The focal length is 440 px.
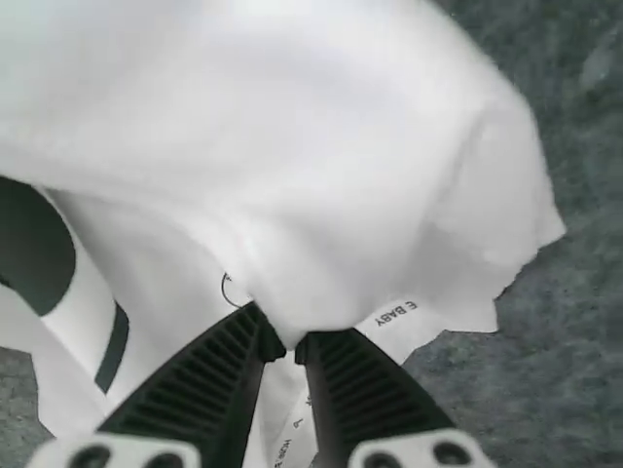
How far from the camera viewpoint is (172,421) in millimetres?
82

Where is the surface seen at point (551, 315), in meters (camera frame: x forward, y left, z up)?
(0.148, -0.077, -0.027)

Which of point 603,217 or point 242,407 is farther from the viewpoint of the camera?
point 603,217

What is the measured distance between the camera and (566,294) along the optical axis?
14.2cm

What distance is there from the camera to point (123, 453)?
7.0cm

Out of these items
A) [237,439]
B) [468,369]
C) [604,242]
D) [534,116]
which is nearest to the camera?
[237,439]

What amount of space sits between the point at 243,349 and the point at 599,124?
0.103m

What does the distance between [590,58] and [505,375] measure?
0.114 m

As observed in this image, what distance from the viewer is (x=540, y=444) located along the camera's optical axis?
19.0 cm

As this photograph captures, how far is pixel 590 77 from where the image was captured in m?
0.104

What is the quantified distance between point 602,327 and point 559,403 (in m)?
0.043

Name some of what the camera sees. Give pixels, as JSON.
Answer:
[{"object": "sewn-in label", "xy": [393, 312]}]

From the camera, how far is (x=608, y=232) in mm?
128

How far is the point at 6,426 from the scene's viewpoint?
8.21 inches

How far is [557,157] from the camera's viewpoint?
11.5 centimetres

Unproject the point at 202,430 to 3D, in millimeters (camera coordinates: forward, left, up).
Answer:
(81, 22, -36)

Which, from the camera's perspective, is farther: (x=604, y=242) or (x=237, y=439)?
(x=604, y=242)

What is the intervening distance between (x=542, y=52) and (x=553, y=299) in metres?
0.080
